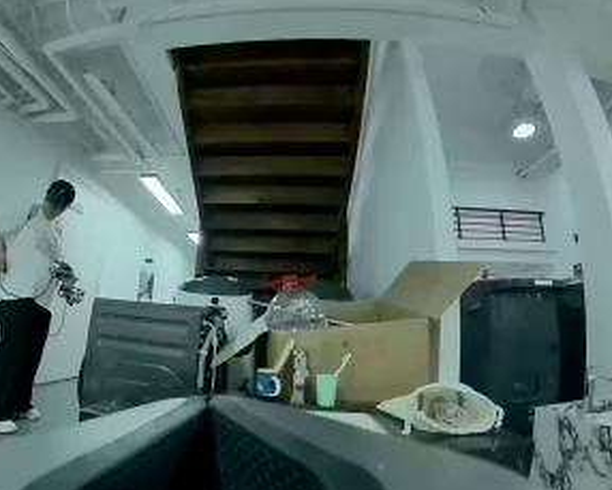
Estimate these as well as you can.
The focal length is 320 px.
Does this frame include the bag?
yes
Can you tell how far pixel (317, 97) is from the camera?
Depth: 2.12 m.
